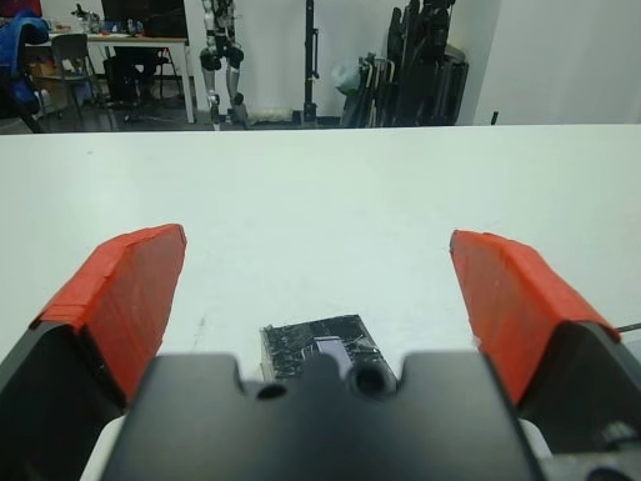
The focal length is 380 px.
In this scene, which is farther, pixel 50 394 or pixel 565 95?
pixel 565 95

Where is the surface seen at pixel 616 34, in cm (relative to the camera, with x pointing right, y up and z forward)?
(149.7, 104.1, 195.2)

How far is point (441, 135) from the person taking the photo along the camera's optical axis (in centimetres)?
70.1

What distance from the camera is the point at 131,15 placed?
2.770 metres

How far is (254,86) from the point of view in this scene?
2782 millimetres

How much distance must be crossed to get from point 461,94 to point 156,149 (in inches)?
80.70

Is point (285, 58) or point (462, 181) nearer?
point (462, 181)

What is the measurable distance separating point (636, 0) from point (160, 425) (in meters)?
2.706

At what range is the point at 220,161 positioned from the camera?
0.496m

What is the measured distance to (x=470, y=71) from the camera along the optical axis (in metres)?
2.149

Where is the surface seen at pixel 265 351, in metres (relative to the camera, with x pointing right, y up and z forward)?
(-0.028, -0.057, 0.187)

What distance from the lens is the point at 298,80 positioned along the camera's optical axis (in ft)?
9.085

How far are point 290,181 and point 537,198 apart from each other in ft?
0.966

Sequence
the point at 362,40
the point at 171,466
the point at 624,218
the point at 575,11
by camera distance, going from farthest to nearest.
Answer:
the point at 362,40, the point at 575,11, the point at 624,218, the point at 171,466

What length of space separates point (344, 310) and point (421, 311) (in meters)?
0.053

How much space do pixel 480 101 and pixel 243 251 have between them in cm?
215.7

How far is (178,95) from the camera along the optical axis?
127.42 inches

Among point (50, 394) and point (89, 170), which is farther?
point (89, 170)

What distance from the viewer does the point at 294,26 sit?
102.94 inches

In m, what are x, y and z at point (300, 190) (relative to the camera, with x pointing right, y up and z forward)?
(-0.023, 0.056, 0.429)

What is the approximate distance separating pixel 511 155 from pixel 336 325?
0.532m

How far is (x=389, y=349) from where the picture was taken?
0.724 feet

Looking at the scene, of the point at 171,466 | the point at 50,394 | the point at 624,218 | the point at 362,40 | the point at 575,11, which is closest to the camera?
the point at 171,466
